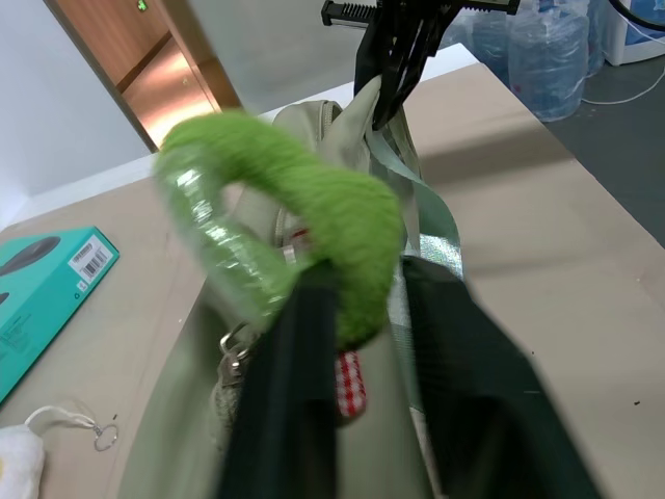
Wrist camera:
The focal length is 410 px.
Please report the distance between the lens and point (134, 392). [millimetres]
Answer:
319
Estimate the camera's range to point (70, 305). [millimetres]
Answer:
419
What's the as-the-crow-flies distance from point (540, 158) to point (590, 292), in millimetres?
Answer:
154
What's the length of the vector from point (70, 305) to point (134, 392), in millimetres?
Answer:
161
